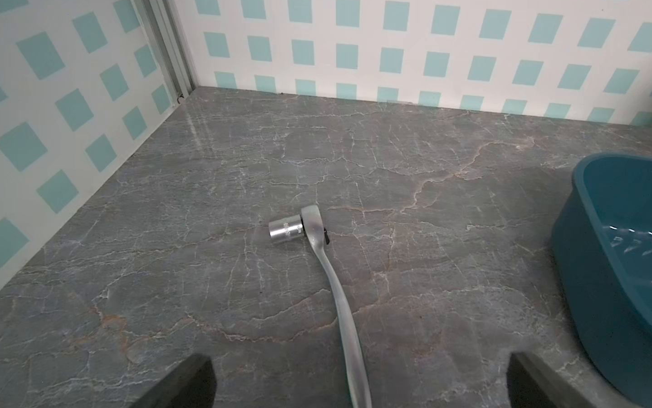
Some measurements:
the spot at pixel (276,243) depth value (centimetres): 25.0
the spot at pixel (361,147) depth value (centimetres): 33.5
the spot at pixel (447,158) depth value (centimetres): 31.9
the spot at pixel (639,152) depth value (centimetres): 31.8
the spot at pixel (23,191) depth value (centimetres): 30.0
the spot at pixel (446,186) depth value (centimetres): 28.9
